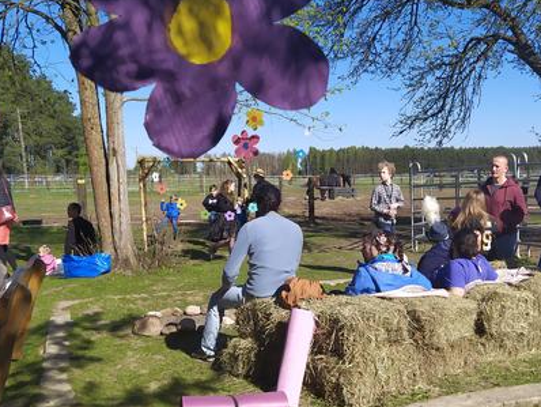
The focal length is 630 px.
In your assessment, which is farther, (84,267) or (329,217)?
(329,217)

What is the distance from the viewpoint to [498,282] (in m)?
5.24

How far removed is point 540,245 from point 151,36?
41.4 feet

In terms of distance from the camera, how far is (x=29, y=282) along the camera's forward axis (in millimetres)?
4679

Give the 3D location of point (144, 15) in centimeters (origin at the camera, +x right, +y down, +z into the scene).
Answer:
(-37, -55, 196)

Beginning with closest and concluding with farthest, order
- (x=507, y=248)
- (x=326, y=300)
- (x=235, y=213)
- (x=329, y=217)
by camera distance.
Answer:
(x=326, y=300), (x=507, y=248), (x=235, y=213), (x=329, y=217)

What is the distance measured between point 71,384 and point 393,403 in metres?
2.42

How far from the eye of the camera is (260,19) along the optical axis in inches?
77.7

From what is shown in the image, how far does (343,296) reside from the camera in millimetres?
4549

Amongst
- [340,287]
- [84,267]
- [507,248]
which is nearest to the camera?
[507,248]

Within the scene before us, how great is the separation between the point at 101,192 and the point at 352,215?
14.8 metres

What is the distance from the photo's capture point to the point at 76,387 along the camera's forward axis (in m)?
4.75

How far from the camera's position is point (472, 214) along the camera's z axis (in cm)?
545

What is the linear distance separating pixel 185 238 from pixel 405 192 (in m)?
24.6

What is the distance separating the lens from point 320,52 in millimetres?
1983

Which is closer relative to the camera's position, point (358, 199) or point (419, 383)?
point (419, 383)

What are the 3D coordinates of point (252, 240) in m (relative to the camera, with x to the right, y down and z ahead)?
(-0.13, 0.27, 4.63)

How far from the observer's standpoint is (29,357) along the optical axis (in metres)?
5.77

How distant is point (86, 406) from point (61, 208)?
28.0 meters

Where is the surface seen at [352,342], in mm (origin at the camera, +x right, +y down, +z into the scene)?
(527, 889, 3985)

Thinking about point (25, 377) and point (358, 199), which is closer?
point (25, 377)

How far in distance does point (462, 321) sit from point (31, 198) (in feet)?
135

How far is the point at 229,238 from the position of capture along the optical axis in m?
12.7
